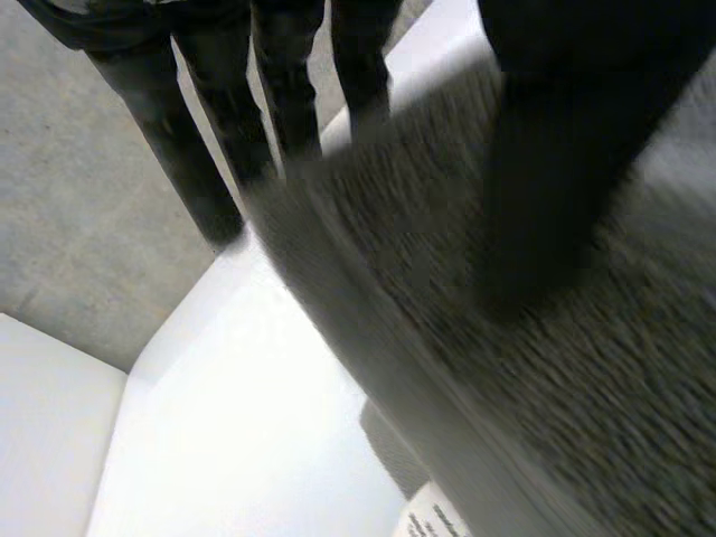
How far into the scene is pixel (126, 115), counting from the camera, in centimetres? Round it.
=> 47
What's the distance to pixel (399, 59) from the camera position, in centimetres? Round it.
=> 48
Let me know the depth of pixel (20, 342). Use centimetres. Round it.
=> 46
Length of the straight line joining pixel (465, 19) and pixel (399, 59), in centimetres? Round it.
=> 10
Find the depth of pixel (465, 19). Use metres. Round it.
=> 0.40
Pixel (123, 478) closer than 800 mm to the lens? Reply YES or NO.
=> YES
